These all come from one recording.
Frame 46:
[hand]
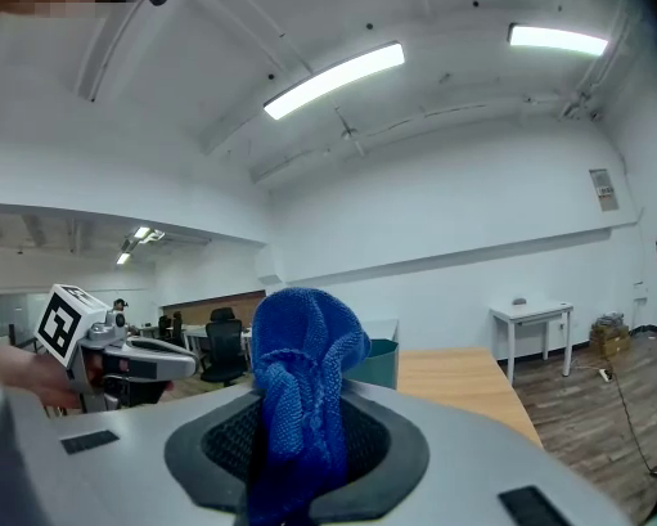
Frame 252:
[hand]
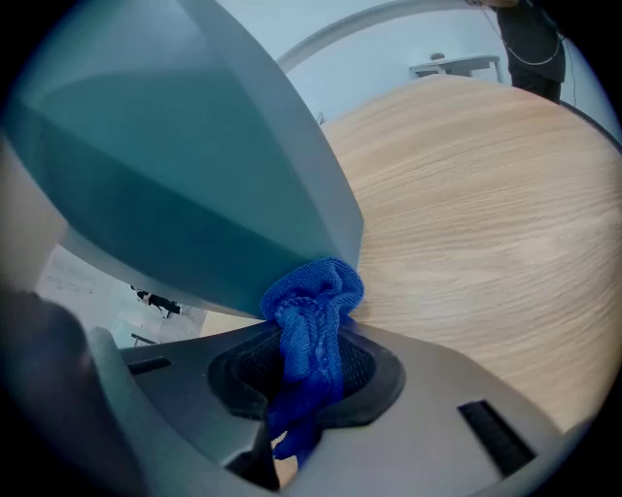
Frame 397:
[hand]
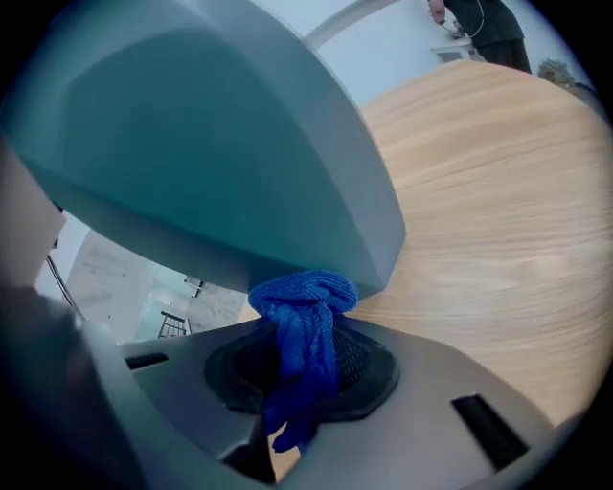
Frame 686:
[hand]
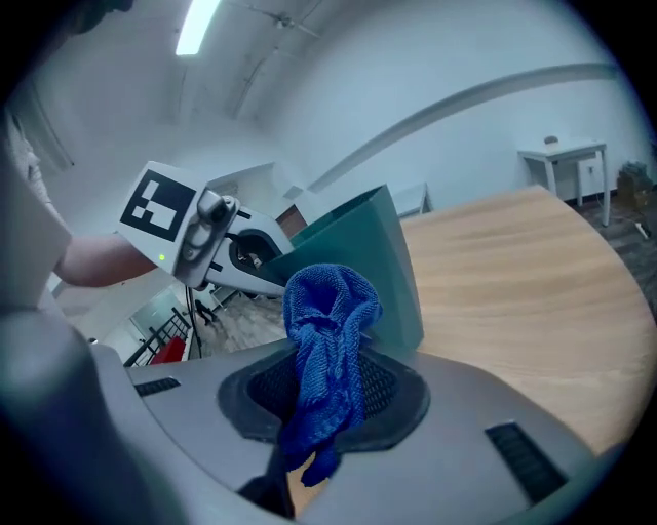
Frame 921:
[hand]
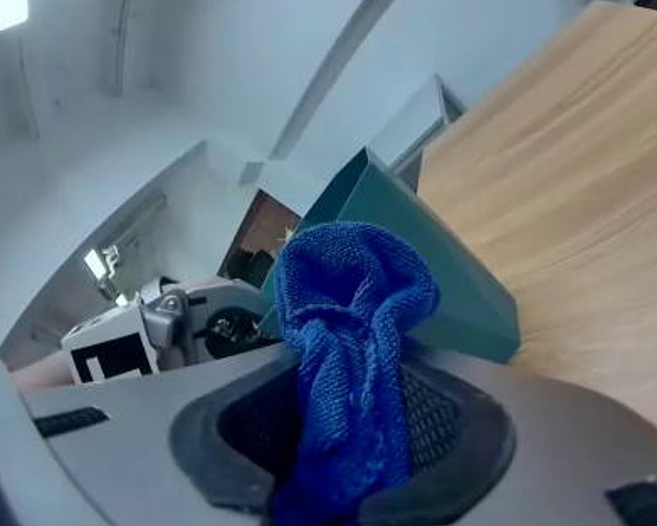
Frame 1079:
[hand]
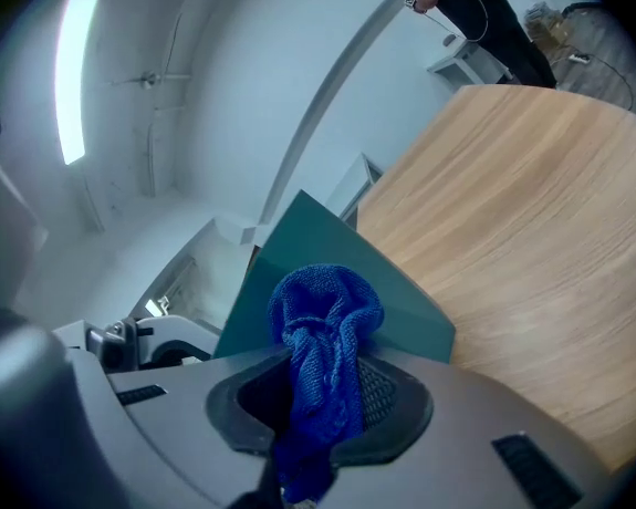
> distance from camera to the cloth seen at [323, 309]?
10cm.
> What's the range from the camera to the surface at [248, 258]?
335cm.
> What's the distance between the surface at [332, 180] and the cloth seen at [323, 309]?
222cm.
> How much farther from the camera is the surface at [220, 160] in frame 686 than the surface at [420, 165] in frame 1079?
124cm.
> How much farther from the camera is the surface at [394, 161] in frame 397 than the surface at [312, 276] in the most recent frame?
9cm.
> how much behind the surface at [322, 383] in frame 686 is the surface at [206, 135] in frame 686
151cm.
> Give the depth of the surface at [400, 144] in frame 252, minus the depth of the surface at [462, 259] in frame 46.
-213cm.
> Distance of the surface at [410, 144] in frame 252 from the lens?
15cm.
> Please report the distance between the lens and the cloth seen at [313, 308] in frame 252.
8cm.
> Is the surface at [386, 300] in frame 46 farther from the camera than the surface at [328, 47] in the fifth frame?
Yes.
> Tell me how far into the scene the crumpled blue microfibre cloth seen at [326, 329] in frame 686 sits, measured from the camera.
9cm.
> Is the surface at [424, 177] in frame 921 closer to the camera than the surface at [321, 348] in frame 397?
No.
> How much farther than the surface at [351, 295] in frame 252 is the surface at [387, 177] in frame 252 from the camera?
5cm.
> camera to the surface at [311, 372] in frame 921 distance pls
9cm.
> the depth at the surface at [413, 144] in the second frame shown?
15cm.
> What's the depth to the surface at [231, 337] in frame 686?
259cm.
